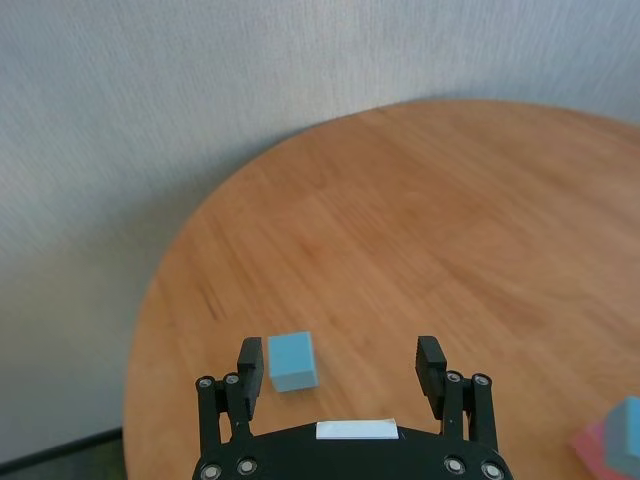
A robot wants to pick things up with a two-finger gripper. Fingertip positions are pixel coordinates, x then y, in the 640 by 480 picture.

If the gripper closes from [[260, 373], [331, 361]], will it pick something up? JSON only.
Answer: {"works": true}

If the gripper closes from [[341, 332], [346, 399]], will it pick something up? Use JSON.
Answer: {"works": false, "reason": "misses"}

